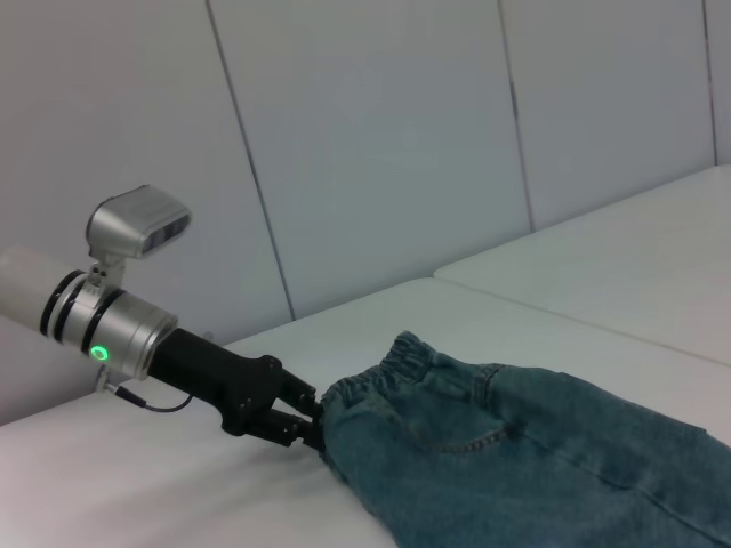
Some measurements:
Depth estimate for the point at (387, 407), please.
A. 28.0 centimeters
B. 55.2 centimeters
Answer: B
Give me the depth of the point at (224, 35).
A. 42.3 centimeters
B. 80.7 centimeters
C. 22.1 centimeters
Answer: B
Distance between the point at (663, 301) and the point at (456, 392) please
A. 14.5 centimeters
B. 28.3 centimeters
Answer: B
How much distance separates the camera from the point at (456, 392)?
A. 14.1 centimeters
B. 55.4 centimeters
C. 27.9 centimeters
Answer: B
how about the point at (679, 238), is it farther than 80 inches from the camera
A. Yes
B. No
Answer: B
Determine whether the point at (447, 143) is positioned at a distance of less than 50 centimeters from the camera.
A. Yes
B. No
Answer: B
